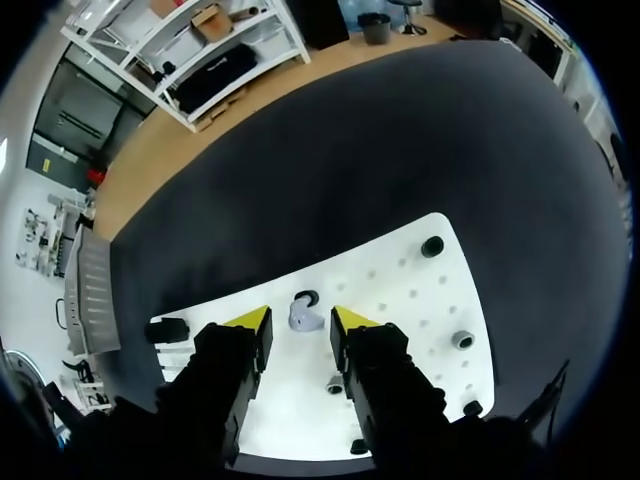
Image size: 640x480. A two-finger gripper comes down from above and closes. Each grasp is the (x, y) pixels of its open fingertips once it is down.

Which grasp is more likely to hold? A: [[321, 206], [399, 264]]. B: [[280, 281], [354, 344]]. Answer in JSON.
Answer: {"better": "B", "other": "misses"}

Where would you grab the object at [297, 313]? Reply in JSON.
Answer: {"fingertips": [[303, 281], [328, 344]]}

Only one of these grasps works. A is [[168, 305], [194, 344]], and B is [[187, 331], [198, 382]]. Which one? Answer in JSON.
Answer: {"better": "A", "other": "finger_hits_object"}

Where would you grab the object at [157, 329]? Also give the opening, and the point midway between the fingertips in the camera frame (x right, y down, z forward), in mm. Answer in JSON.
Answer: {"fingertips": [[167, 307], [177, 353]], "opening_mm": 47, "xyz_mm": [-133, 95, 159]}

